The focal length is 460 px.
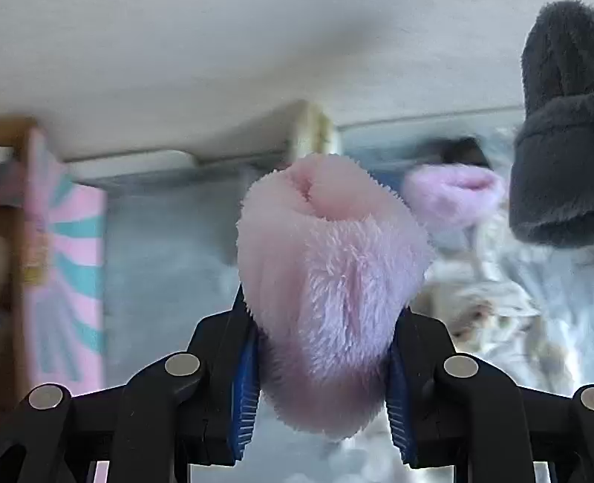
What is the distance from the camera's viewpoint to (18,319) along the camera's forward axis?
195 millimetres

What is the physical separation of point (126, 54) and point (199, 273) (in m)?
0.148

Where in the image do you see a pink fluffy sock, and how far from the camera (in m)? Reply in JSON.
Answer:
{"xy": [330, 276], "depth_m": 0.091}

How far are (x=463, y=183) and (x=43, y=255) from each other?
0.896 feet

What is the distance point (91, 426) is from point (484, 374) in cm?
7.0

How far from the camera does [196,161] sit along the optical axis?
33.1cm

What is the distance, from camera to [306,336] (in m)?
0.092

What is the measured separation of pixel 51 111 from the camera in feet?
0.848

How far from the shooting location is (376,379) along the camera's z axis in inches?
3.74

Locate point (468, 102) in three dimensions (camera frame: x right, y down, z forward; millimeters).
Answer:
(118, -94, 288)

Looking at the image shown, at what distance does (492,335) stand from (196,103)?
255 mm

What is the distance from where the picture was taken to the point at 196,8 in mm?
220

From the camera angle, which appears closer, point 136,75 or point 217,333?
point 217,333

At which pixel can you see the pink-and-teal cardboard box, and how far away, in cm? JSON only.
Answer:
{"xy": [55, 231], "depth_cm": 24.5}

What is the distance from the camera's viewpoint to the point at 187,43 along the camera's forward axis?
24.1 cm

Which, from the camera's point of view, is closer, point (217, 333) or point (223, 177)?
point (217, 333)

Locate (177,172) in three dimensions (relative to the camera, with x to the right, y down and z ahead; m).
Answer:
(-0.088, -0.050, 0.327)

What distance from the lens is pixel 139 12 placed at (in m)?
0.214
